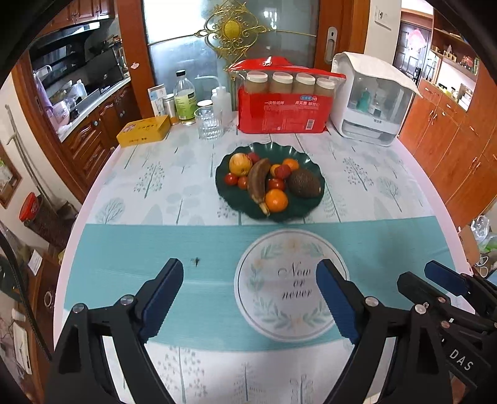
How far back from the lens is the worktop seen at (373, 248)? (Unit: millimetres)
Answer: 328 millimetres.
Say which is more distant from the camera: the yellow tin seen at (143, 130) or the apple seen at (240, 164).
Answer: The yellow tin.
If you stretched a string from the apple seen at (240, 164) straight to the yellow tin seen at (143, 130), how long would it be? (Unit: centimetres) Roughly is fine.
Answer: 38 centimetres.
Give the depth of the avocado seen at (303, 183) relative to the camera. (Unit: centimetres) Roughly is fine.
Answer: 36 centimetres.
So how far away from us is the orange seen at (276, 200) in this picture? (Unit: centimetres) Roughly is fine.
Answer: 36 centimetres.
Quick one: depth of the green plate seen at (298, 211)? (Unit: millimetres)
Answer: 363 millimetres.
